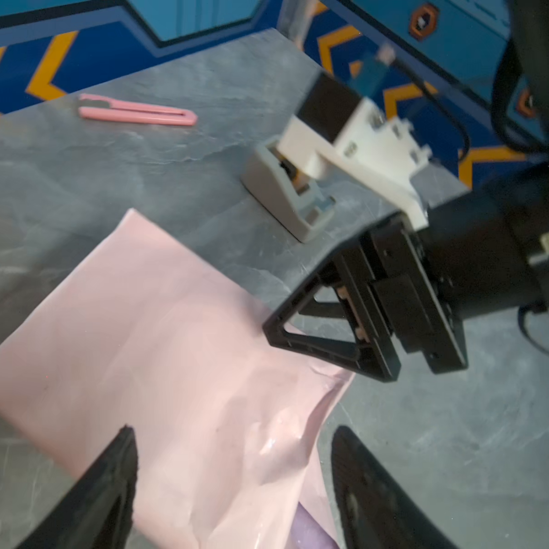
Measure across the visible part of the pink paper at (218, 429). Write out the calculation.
Actual size ≈ 27.1 cm
Edge pixels: (51, 292), (334, 525)
Size in pixels = √((334 - 51)² + (525 - 292)²) = 367 px
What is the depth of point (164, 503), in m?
0.167
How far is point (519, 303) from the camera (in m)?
0.135
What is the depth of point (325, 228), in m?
0.385
